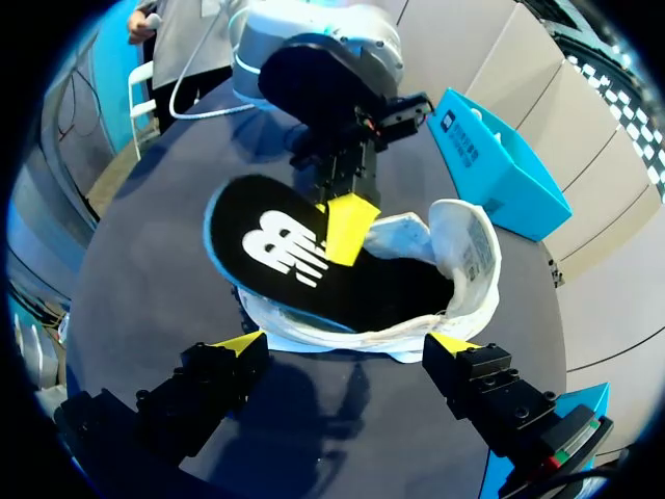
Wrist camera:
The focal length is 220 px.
The range from the camera to the spot at pixel column 183, row 183 is 9.8 inches.
The spot at pixel column 306, row 320 sits 5.2 inches from the camera.
The distance from the camera to the spot at pixel column 269, row 135 is 13.2 inches.
Measured point to point, the spot at pixel column 376, row 197 and the spot at pixel column 306, row 320 are 3.5 inches apart.
The spot at pixel column 301, row 167 lies at roughly 7.6 inches from the camera.
Of the spot at pixel column 376, row 197 and the spot at pixel column 238, row 145, the camera is closer to the spot at pixel column 376, row 197.
